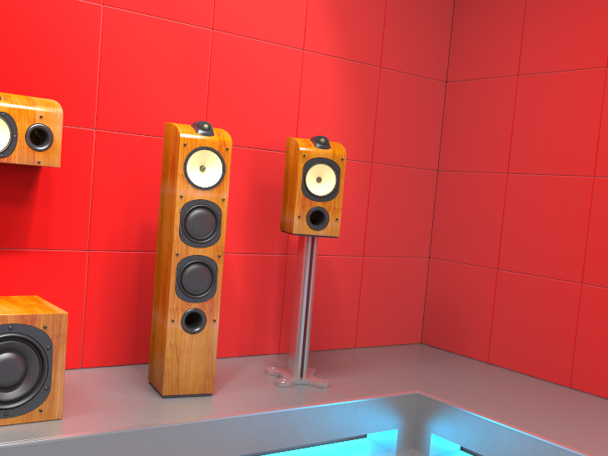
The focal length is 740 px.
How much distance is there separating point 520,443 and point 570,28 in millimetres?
2001

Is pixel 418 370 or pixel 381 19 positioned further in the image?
pixel 381 19

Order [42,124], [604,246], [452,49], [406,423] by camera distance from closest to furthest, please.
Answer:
[42,124] → [406,423] → [604,246] → [452,49]

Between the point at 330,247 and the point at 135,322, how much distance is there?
3.61 ft

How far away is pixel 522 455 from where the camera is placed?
2.71 meters

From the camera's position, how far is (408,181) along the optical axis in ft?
13.4

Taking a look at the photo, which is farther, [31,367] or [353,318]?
[353,318]

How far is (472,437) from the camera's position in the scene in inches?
115

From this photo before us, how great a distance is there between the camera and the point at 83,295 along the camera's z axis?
3081mm

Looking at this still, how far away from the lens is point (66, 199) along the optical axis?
3.01 m

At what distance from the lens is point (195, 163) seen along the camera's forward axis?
2.77 m

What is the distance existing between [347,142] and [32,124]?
5.45 feet

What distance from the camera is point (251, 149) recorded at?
349 centimetres

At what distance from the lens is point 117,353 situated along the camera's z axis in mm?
3187

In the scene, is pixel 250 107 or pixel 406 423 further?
pixel 250 107

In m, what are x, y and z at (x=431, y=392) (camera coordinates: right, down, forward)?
(0.56, 0.71, 3.18)

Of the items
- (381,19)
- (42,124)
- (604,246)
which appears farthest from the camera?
(381,19)

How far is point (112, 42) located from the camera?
10.1 ft

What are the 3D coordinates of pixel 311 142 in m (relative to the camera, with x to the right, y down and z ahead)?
(0.03, -0.36, 3.10)

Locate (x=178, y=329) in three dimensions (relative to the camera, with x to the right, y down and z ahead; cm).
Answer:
(-47, 38, 277)

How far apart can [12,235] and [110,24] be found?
37.0 inches

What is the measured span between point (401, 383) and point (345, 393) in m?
0.36

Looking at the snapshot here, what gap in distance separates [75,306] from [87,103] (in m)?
0.83
